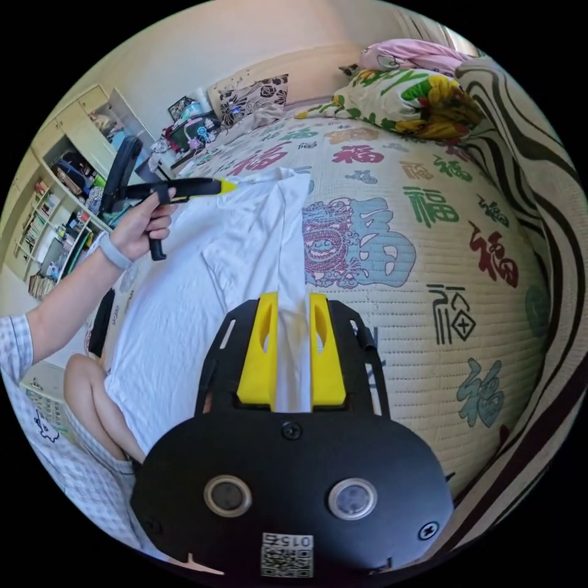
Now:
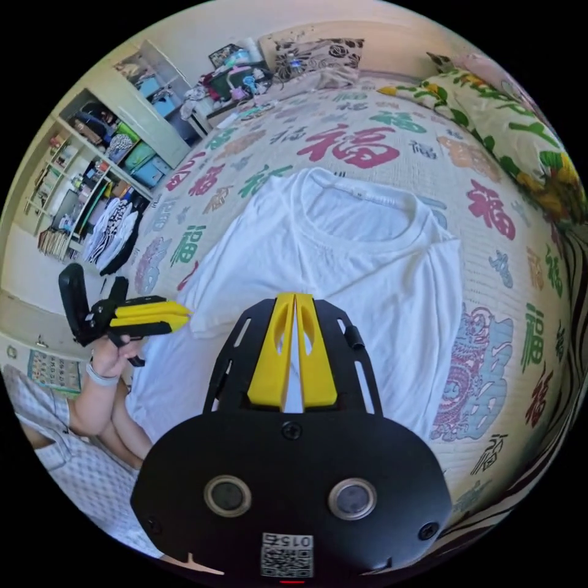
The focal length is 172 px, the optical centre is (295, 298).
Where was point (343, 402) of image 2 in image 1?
on the gripper
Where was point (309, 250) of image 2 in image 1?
[223, 216]
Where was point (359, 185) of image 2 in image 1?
[252, 177]
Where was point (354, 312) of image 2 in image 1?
[243, 230]
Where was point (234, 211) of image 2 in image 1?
[187, 216]
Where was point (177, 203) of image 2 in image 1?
hidden
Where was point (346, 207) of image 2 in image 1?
[246, 190]
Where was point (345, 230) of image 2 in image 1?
[243, 200]
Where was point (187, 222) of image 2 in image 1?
hidden
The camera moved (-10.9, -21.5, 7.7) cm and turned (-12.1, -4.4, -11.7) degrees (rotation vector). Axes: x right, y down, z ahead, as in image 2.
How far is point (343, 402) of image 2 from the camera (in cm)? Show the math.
Same point in image 1: it moves with the camera, so can't triangulate
Depth ≈ 5.7 cm
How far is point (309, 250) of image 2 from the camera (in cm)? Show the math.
Same point in image 1: (223, 216)
Lens distortion: too large to triangulate
Depth ≈ 23.0 cm
